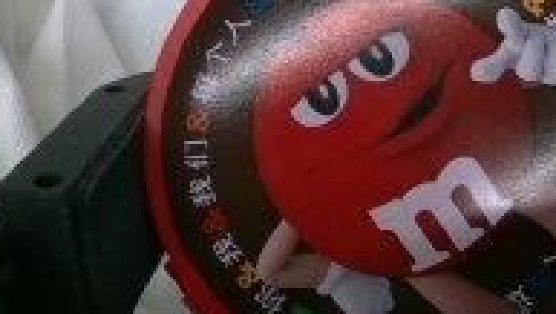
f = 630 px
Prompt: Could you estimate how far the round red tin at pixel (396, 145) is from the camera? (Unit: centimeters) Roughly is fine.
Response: 7

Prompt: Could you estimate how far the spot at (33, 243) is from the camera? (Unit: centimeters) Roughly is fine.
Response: 7

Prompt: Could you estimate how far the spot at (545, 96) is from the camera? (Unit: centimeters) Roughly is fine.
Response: 7

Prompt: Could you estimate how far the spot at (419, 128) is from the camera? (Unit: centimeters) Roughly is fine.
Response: 7

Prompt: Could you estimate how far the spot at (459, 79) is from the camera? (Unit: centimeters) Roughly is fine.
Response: 7

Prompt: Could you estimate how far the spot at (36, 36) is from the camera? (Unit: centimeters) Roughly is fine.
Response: 15

